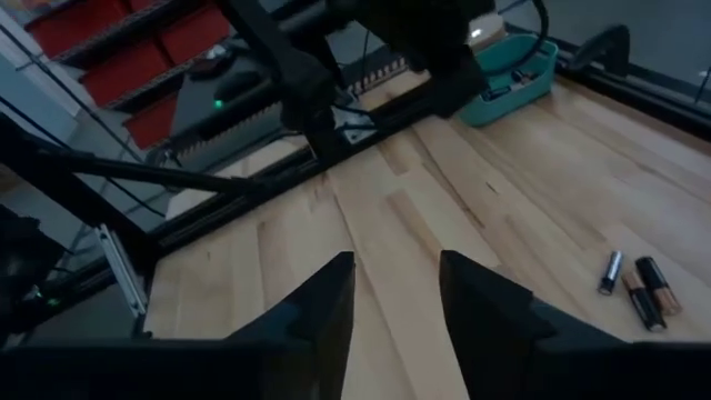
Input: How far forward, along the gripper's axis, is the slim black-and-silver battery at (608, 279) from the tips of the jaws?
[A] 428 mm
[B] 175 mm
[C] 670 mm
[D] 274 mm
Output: B
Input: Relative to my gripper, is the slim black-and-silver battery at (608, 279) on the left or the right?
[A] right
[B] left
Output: A
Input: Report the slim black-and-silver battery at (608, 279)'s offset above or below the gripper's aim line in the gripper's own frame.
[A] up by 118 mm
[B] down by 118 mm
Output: B
